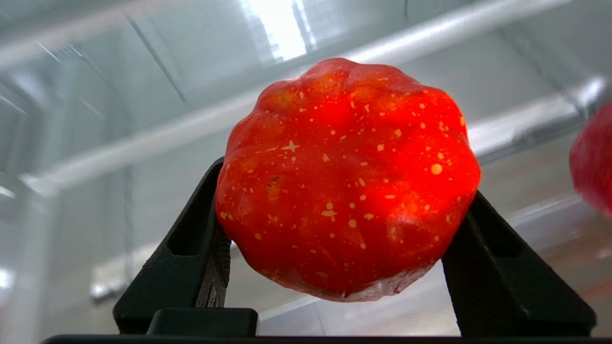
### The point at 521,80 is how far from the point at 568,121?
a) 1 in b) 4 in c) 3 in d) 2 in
c

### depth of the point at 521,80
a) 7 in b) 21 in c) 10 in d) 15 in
c

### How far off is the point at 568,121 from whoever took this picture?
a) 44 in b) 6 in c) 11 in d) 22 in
c

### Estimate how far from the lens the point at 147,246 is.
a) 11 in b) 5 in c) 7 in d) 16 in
a

